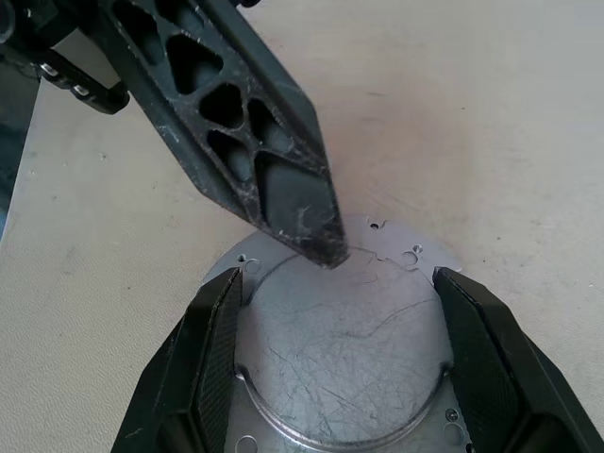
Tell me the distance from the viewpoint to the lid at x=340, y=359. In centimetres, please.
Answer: It's 9.1 cm away.
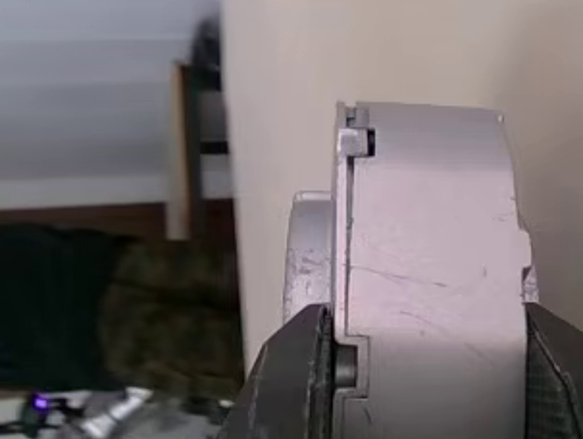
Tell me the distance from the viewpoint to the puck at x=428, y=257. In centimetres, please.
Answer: It's 9.0 cm away.
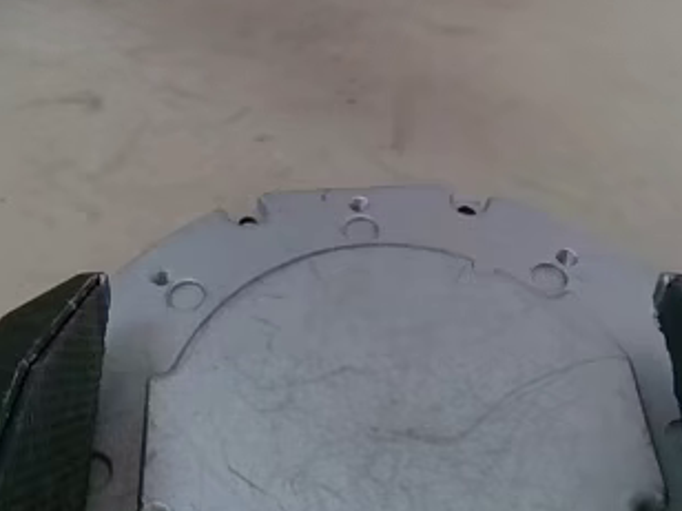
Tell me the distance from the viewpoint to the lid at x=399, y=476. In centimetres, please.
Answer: It's 9.1 cm away.
